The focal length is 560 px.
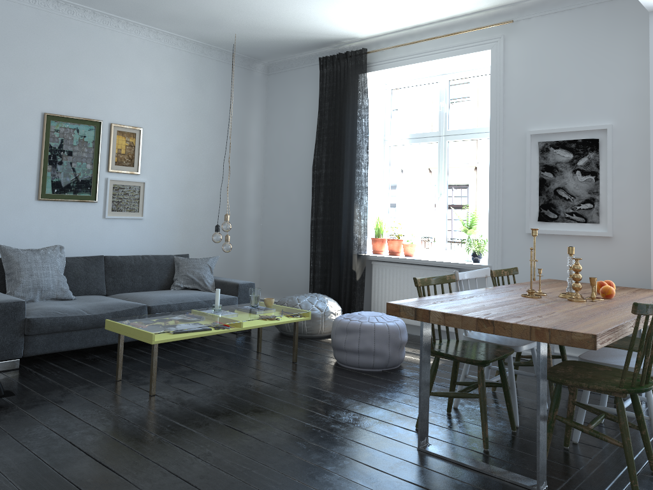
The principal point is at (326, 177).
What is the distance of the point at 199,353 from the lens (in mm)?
4589

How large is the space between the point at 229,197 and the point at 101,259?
191 cm

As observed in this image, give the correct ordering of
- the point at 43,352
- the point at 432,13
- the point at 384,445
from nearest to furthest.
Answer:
the point at 384,445 → the point at 43,352 → the point at 432,13

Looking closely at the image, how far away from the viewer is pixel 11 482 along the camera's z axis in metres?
2.33

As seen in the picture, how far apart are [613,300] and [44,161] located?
15.7ft

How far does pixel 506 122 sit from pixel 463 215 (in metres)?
1.18

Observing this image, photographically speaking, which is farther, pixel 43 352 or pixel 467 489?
pixel 43 352

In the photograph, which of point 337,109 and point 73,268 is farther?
point 337,109

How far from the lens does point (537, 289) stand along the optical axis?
377cm

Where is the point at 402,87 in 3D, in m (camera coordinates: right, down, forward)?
(0.87, -1.04, 6.48)

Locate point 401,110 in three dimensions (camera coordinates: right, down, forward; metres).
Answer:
(0.86, -0.77, 6.46)

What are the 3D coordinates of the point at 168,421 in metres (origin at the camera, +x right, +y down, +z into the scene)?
(-0.87, 1.33, 3.07)

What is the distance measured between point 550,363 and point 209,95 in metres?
4.67

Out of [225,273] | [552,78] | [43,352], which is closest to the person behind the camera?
[43,352]

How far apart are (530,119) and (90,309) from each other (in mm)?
3991

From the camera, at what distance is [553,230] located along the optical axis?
469 cm

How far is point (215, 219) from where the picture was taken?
6.66 metres

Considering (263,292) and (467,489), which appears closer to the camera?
(467,489)

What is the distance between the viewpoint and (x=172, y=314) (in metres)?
10.9

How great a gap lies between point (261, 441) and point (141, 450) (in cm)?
58

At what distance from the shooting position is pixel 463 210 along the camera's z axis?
5.84 m

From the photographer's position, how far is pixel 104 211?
18.5 feet

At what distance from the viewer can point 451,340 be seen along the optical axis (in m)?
3.33
